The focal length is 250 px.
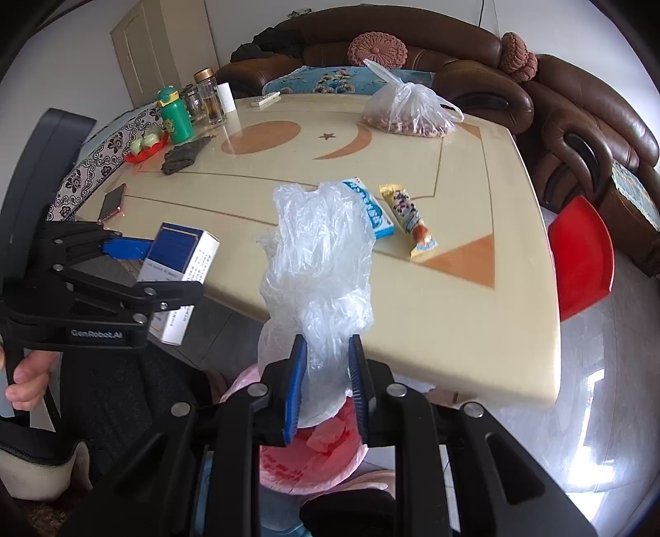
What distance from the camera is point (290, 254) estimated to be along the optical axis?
0.136 meters

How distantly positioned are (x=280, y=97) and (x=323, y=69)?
0.703 meters

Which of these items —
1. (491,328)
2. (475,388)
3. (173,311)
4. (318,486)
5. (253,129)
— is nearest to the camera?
(173,311)

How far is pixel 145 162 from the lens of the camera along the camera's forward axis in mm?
612

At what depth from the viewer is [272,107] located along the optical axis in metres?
0.692

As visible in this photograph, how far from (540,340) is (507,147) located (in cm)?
53.1

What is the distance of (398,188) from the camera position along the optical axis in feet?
1.077

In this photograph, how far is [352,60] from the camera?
44.64 inches

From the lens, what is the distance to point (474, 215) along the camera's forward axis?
1.090ft

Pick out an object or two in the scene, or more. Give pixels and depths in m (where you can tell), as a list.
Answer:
- yellow snack wrapper (408, 221): 0.298 m
- dark cloth (184, 155): 0.502 m
- crumpled clear plastic bag (322, 256)
- red stool (582, 256)
- phone (111, 202)
- pink bag (318, 455): 0.497 m

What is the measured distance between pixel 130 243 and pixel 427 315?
294 mm

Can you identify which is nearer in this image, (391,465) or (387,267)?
(387,267)

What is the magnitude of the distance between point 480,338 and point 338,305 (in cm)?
20.5

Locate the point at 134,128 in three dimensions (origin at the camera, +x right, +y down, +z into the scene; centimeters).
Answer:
(-136.0, -106.1, 115.9)

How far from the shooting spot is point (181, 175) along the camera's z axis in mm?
491

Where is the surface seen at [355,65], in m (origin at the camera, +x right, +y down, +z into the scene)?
(0.179, -1.310, 1.146)

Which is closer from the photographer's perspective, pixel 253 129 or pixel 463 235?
pixel 463 235

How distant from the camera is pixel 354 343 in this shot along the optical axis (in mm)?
109
